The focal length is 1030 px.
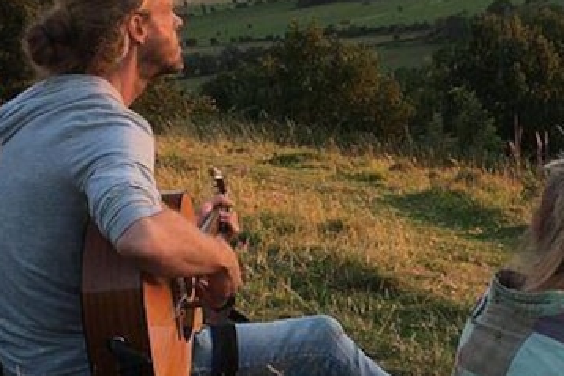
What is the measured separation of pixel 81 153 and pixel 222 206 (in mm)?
870

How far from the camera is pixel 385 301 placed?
6315 mm

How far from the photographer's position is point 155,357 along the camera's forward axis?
129 inches

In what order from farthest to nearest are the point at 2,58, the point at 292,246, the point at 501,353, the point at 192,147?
the point at 2,58 → the point at 192,147 → the point at 292,246 → the point at 501,353

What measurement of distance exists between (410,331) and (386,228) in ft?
10.5

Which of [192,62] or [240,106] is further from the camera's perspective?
[192,62]

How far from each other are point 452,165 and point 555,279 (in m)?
11.7

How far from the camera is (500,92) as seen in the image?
4144 cm

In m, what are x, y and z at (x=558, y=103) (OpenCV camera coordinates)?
(11.41, -3.49, 41.69)

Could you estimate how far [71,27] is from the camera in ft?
11.2

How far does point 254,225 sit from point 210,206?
387 centimetres

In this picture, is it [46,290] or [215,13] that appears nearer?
[46,290]

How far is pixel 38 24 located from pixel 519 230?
7.54 metres

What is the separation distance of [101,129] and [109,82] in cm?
29

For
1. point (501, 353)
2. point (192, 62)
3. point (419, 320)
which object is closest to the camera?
point (501, 353)

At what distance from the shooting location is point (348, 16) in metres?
66.3

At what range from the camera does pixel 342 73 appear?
40178mm

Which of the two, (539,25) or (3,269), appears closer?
(3,269)

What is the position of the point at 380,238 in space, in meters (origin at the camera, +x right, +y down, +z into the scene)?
(0.77, 0.39, 8.10)

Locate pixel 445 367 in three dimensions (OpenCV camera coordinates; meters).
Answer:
(0.78, 0.85, 4.92)

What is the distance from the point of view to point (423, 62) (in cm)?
5435

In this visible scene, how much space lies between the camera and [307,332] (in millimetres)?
3774

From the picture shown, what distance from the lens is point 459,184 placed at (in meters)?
12.0
